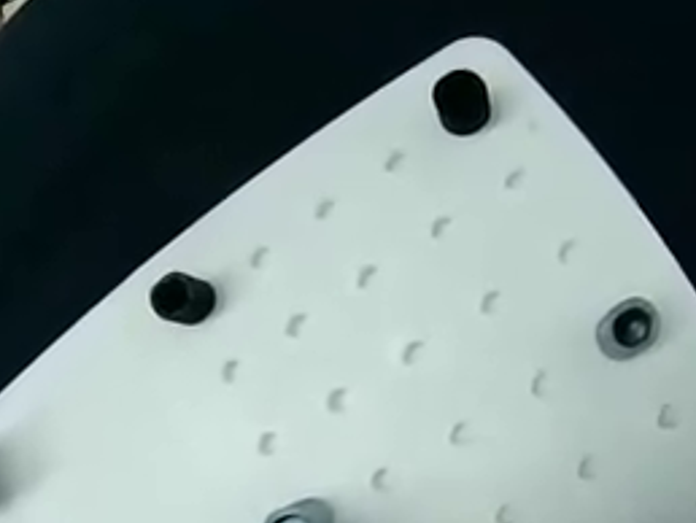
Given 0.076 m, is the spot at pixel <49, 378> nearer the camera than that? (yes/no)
No.
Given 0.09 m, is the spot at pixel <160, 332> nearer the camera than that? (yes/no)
No.
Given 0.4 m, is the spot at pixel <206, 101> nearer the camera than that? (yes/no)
Yes.
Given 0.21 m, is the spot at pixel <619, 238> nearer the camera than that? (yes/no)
Yes.
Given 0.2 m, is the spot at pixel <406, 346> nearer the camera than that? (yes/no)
Yes.
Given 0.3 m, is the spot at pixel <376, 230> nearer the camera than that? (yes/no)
Yes.
